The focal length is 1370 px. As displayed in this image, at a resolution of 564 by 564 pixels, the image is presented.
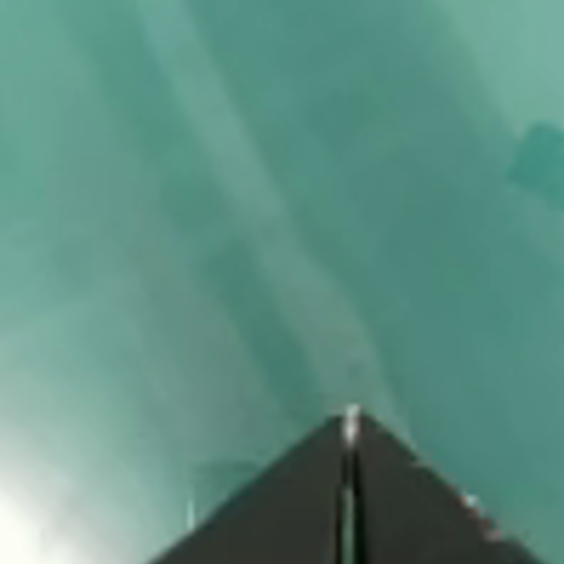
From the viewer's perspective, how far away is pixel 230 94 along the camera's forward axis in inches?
18.28

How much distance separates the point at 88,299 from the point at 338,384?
0.286 ft

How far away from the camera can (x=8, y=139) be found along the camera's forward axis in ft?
1.532

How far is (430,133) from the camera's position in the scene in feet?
1.504

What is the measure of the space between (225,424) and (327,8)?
0.146 m

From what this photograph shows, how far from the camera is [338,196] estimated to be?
0.456 m

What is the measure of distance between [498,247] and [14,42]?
0.180 metres

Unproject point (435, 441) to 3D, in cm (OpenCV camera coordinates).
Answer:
(5.0, 5.2, 44.3)

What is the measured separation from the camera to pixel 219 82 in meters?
0.466

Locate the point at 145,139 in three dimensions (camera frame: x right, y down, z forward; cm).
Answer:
(-4.6, -4.8, 46.3)

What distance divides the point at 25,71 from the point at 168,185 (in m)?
0.065

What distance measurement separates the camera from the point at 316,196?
17.98 inches

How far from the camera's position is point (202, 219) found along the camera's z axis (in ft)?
1.501

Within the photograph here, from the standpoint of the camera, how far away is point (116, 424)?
44.8cm

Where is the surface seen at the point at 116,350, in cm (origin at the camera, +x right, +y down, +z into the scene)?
(-5.4, 2.2, 45.2)

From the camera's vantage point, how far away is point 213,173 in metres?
0.460

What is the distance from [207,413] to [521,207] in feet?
0.405
